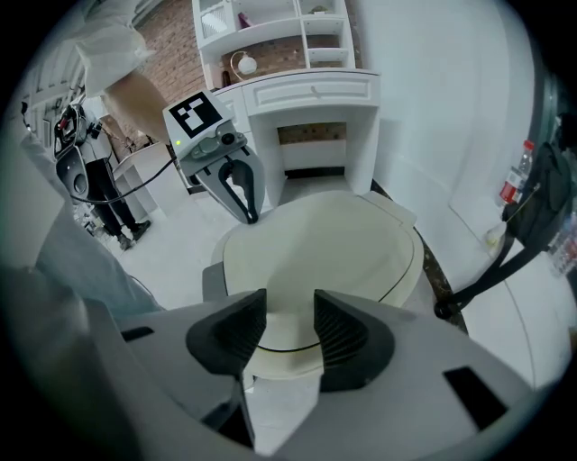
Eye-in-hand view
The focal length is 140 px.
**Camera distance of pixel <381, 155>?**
Around 30.7 in.

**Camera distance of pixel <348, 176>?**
Around 44.5 in.

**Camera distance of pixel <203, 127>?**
Around 5.3 in.

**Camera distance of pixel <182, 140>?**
Around 4.9 in.

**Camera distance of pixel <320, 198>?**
Around 8.8 in.

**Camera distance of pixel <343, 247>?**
Around 5.9 in.

